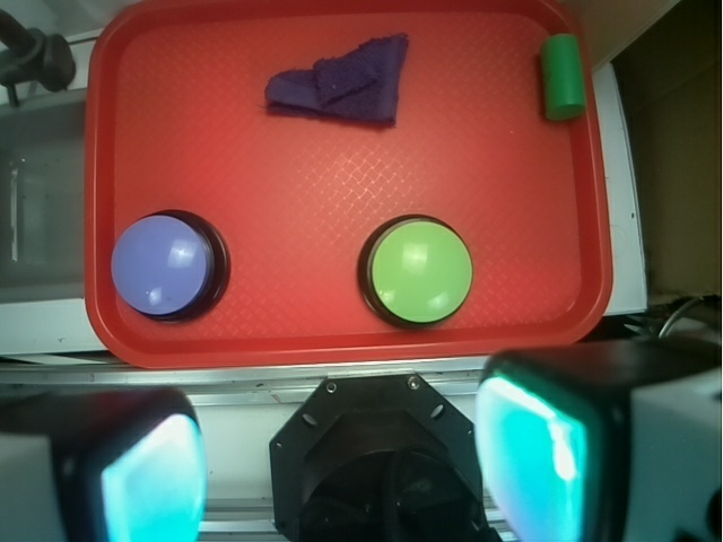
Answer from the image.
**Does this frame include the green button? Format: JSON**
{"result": true}

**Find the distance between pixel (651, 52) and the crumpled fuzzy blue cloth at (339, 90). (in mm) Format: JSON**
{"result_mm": 274}

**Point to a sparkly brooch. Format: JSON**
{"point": null}

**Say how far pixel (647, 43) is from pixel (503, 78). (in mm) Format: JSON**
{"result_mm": 137}

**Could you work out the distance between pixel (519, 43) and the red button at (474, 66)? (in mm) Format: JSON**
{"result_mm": null}

